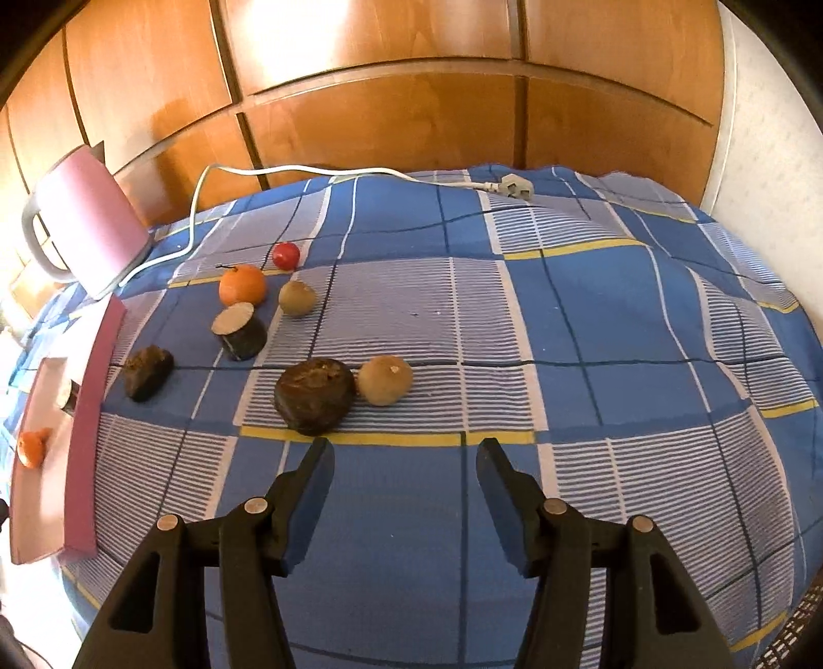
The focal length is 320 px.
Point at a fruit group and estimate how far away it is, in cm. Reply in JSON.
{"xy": [241, 282], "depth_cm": 21.2}
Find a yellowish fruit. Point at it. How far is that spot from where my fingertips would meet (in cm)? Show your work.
Where the fingertips would meet: pixel (407, 447), depth ~ 12.9 cm
Yellowish fruit: pixel (384, 380), depth ~ 15.4 cm
Ahead = object depth - fingertip depth = 15.4 - 12.9 = 2.5 cm
Right of the fingertips ~ -1.1 cm
Down from the fingertips ~ -2.7 cm
Straight-line distance = sqrt(ahead**2 + right**2 + down**2) = sqrt(2.5**2 + (-1.1)**2 + (-2.7)**2) = 3.8 cm
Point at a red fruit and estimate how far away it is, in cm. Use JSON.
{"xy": [284, 254], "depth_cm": 24.4}
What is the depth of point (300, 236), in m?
0.29
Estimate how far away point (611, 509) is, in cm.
11.4
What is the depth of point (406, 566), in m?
0.11
